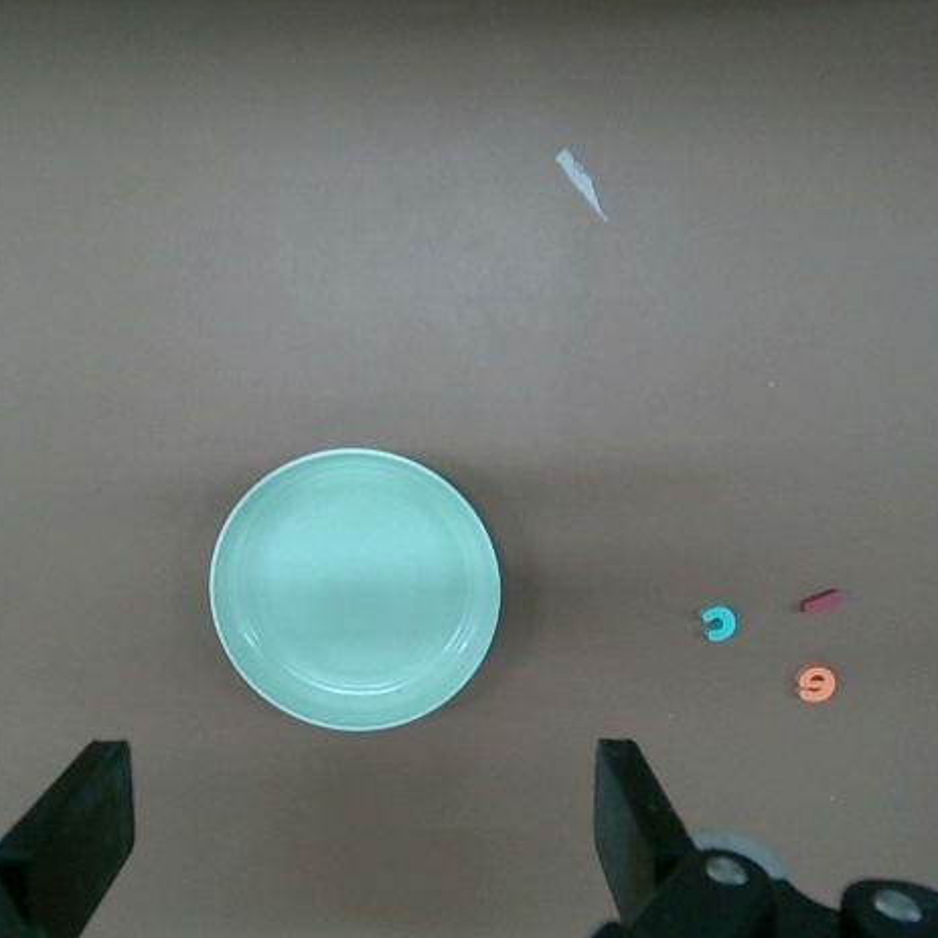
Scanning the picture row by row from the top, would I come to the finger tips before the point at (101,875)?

yes

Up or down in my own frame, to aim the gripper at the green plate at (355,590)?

down

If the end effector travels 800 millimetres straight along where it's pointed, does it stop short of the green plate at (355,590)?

no

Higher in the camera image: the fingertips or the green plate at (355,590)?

the green plate at (355,590)

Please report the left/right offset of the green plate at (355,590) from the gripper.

left by 0.032 metres

